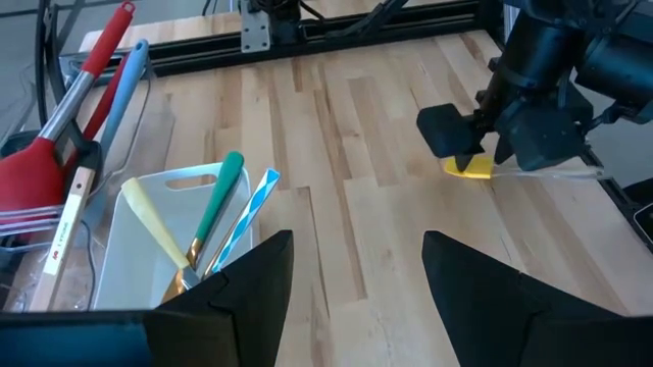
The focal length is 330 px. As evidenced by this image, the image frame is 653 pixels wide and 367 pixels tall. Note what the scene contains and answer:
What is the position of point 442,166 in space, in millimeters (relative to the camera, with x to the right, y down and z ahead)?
(150, -26, 439)

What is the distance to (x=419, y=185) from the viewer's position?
1.398 ft

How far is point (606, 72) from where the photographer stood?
0.246 metres

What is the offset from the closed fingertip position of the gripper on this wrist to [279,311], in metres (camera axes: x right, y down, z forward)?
(-0.023, 0.014, -0.023)

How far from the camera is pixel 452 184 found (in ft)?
1.392

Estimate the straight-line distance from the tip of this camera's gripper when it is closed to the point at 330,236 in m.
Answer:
0.288

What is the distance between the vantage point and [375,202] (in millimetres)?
415

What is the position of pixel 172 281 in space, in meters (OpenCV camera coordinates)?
(-0.162, 0.099, 0.339)

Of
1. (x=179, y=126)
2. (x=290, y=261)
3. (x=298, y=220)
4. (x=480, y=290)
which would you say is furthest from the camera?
(x=179, y=126)

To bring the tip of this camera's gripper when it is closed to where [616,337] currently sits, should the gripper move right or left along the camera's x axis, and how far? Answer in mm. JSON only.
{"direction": "right", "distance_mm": 27}

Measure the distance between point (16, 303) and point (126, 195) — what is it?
0.190m

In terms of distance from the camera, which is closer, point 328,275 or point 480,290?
point 480,290

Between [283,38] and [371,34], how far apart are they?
157mm

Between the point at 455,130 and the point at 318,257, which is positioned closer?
the point at 455,130

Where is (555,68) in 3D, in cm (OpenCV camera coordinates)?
(19.0, -9.9, 27.4)

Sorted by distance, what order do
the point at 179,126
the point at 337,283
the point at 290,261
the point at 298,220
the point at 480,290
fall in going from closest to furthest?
1. the point at 480,290
2. the point at 290,261
3. the point at 337,283
4. the point at 298,220
5. the point at 179,126

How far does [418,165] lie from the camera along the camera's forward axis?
17.42 inches

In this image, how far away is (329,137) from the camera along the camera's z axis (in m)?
0.479

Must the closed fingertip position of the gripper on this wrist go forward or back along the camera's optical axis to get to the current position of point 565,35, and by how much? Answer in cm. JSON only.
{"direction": "forward", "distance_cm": 14.5}

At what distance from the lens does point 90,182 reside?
1.012 ft

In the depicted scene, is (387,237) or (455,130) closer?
(455,130)

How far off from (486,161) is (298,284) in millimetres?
286

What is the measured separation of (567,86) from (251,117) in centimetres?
39.8

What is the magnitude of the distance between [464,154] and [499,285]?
0.312m

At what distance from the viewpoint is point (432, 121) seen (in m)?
0.352

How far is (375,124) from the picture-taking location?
0.486 meters

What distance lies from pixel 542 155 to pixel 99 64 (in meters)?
0.522
